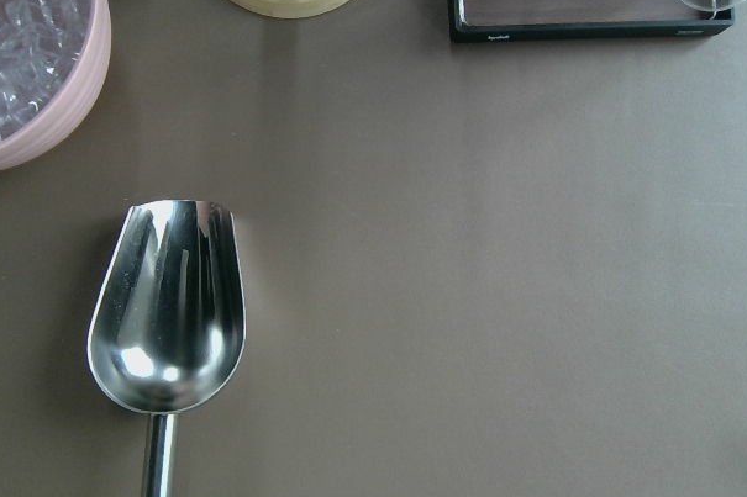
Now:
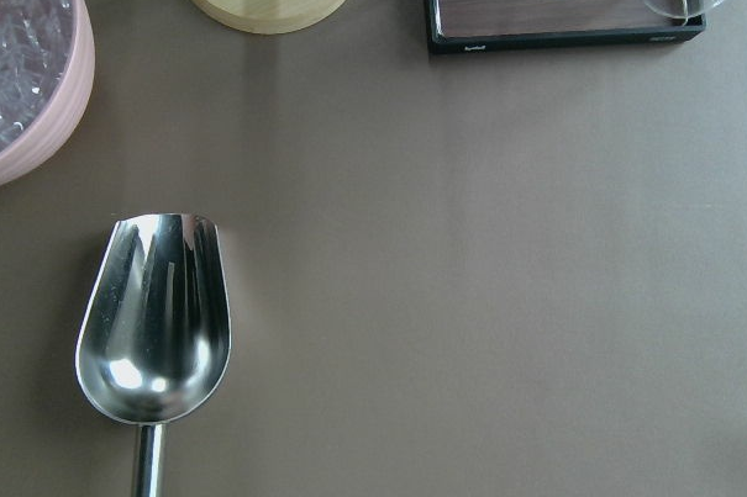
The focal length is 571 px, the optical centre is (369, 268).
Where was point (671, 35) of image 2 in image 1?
[698, 28]
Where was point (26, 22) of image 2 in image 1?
[41, 0]
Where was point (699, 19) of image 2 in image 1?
[728, 13]
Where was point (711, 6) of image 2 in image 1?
[741, 0]
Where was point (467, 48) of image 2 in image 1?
[490, 37]
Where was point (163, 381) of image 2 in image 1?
[175, 370]
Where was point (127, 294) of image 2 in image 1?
[140, 280]
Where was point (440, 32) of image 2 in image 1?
[463, 20]
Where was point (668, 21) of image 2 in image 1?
[697, 14]
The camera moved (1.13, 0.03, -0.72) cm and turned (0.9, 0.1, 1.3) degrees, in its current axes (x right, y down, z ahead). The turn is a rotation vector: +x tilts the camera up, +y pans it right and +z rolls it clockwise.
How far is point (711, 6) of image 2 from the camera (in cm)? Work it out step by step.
Same point in image 1: (741, 0)
Lens distortion: small
Corrected for the turn = (741, 0) rotated by (-0.9, -0.1, -1.3) degrees = (731, 3)
Shift in x = 731 - 711 = 20 px
Pixels from centre = 731 - 369 = 362 px
Depth = (focal length · move right - pixels from centre · move ahead) / shift = (571 · 1.13 - 362 · (-0.72)) / 20 = (645.23 - (-260.64)) / 20 = 905.87 / 20 = 45.3 cm
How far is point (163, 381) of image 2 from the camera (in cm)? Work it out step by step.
Same point in image 1: (175, 370)
Lens distortion: small
Corrected for the turn = (175, 370) rotated by (-0.9, -0.1, -1.3) degrees = (176, 384)
Shift in x = 176 - 163 = 13 px
Pixels from centre = 176 - 369 = -193 px
Depth = (focal length · move right - pixels from centre · move ahead) / shift = (571 · 1.13 - (-193) · (-0.72)) / 13 = (645.23 - 138.96) / 13 = 506.27 / 13 = 38.9 cm
